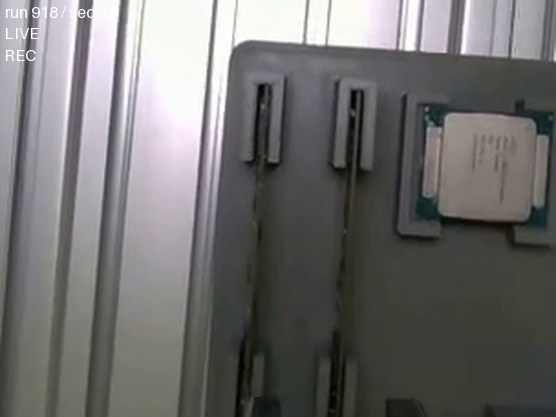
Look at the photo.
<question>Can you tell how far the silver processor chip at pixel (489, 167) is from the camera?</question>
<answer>~286 millimetres</answer>
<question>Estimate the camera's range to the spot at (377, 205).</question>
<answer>~300 millimetres</answer>
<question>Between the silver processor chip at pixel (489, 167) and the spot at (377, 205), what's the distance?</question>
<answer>~47 millimetres</answer>
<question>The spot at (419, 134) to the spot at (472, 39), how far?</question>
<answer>~51 millimetres</answer>
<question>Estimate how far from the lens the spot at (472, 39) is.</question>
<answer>~302 millimetres</answer>
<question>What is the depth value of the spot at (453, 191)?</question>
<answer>~287 millimetres</answer>
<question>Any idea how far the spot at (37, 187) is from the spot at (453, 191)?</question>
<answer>~175 millimetres</answer>
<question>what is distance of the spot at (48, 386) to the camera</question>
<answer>~318 millimetres</answer>
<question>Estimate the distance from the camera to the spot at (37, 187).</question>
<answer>~311 millimetres</answer>
